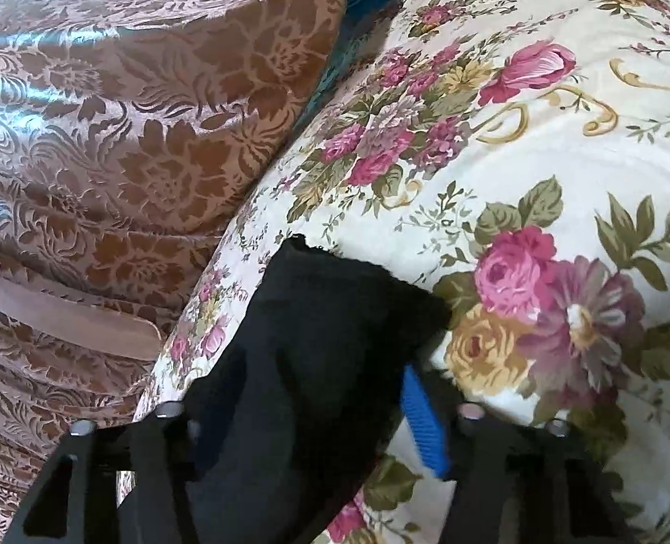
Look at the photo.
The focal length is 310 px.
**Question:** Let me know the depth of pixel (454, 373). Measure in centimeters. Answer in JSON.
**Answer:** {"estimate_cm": 10.0}

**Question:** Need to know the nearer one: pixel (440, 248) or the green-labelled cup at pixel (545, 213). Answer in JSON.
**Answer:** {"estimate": null}

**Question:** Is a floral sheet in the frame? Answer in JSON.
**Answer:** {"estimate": true}

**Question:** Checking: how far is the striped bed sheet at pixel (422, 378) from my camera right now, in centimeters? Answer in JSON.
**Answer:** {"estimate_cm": null}

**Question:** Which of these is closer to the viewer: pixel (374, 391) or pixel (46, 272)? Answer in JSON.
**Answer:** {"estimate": "pixel (374, 391)"}

